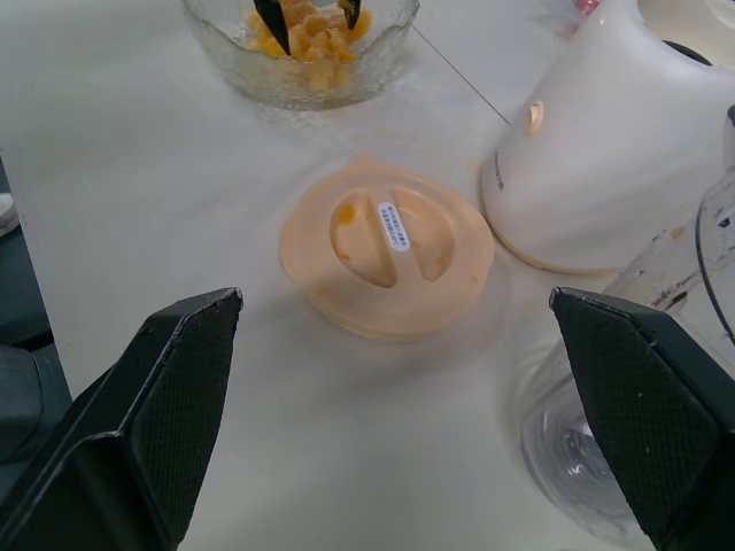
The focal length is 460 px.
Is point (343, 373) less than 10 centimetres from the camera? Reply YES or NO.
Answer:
NO
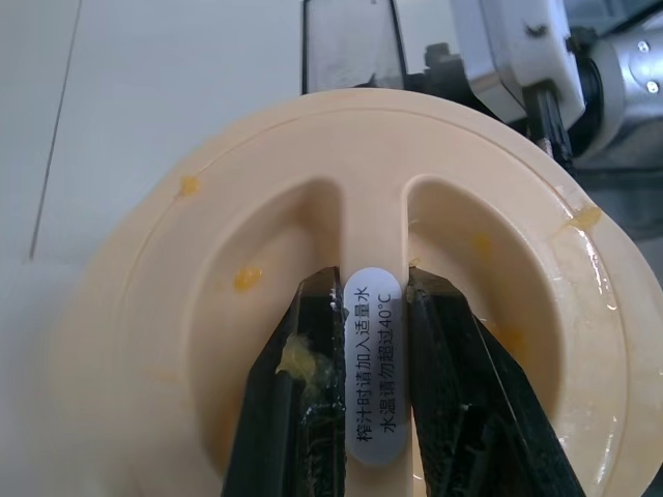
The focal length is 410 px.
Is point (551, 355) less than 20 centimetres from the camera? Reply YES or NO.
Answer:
YES
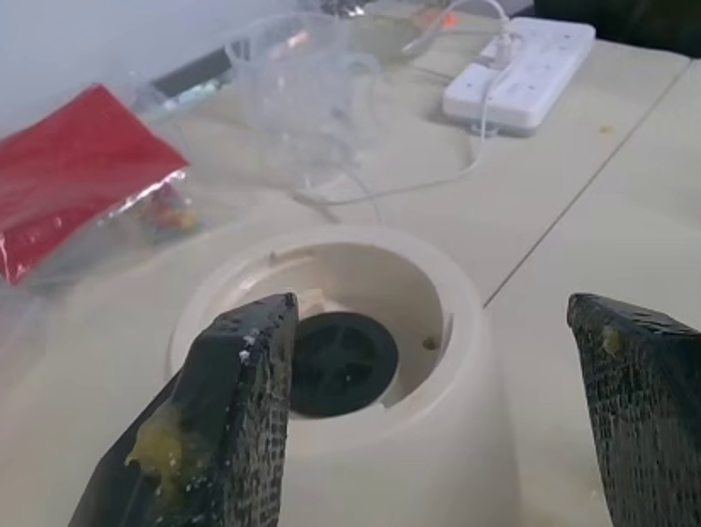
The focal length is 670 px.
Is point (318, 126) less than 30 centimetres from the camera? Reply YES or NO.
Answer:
NO
